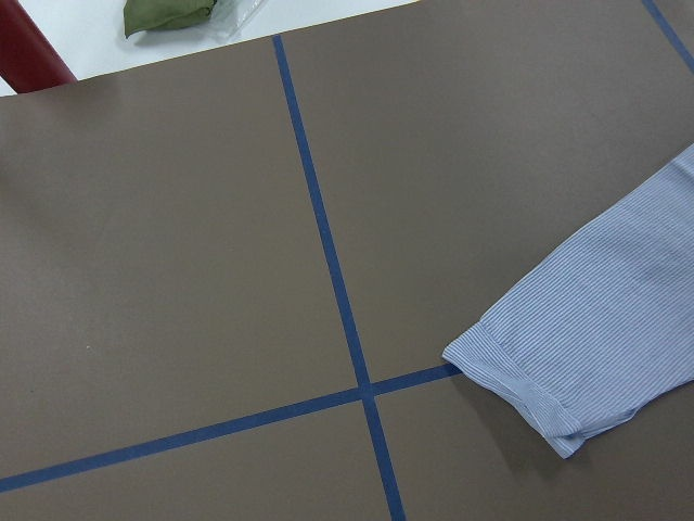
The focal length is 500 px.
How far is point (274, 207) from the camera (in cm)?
47.2
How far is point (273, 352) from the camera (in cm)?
41.7
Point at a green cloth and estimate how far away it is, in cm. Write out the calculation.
Location: (159, 16)
Edges: (124, 18), (208, 18)
Size in pixels = 208 - 124 = 84 px
Real size ~ 10.7 cm
Distance = focal length * real size / size in pixels = 500 * 10.7 / 84 = 63.7 cm
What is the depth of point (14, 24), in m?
0.490
